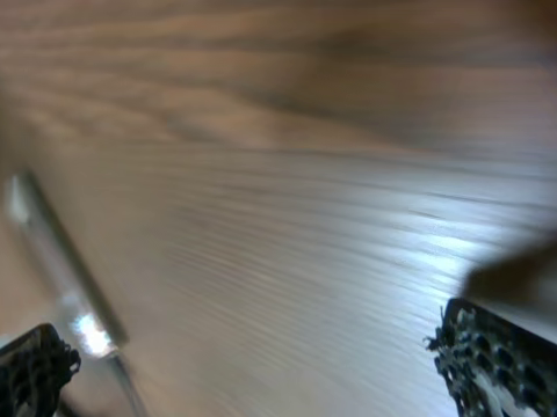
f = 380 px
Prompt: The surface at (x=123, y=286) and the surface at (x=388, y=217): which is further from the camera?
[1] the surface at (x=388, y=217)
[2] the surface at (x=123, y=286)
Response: 2

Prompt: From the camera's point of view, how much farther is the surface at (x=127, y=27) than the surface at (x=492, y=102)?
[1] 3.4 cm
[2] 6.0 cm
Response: 2

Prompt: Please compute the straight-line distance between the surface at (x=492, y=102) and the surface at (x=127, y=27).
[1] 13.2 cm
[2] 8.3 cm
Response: 1

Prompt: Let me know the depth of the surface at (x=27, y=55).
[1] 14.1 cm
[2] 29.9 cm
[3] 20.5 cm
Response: 3

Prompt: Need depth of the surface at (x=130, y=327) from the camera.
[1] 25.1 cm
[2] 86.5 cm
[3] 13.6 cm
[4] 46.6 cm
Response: 1

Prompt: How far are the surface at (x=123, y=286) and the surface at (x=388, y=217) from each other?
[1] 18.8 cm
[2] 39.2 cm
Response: 1

